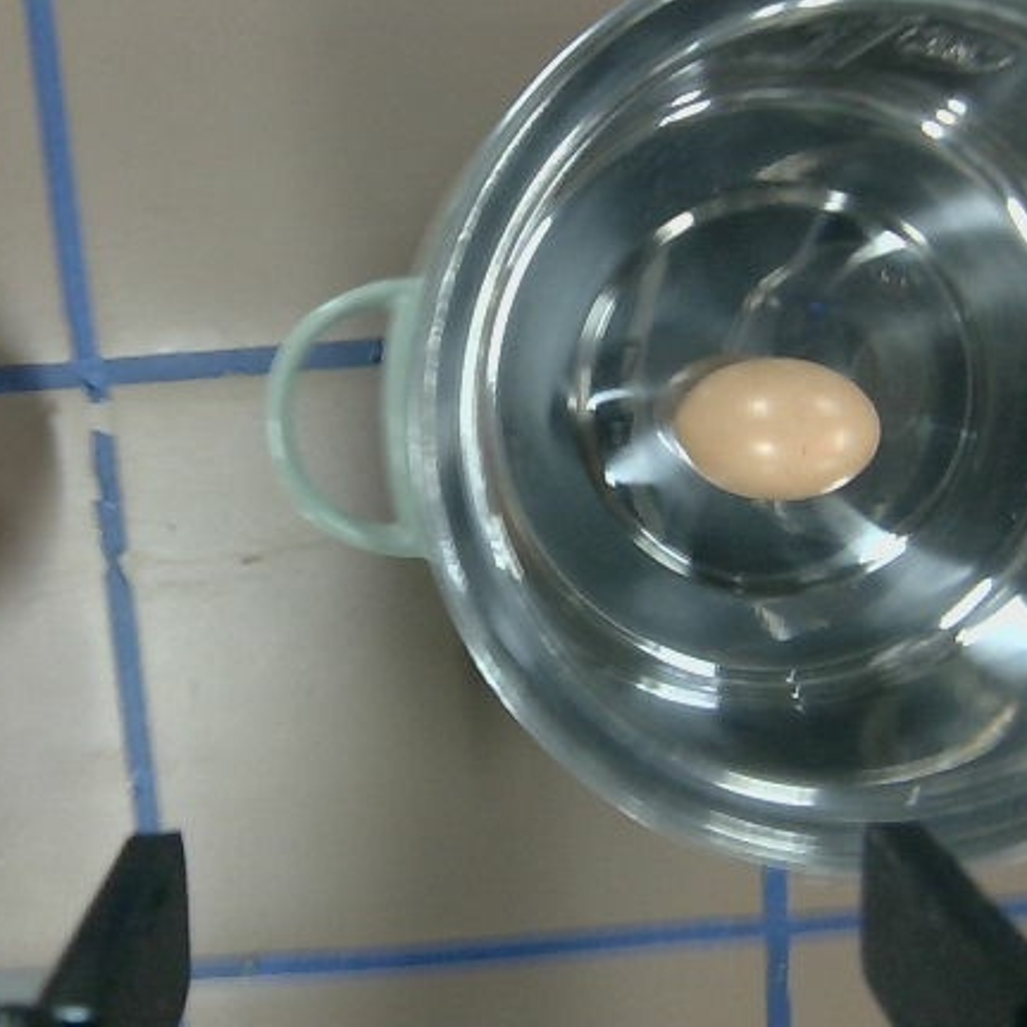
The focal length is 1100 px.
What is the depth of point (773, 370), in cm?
33.4
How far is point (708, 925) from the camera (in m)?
0.432
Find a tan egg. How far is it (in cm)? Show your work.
Position in the image: (775, 430)
Edge pixels: (675, 428), (878, 428)
Size in the image = 878 - 675 = 203 px
Real size ≈ 6.0 cm
Distance = focal length × real size / size in the image = 1100 × 6.0 / 203 = 32.5 cm
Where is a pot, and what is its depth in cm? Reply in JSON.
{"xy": [878, 146], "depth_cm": 33.6}
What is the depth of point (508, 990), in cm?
43.5
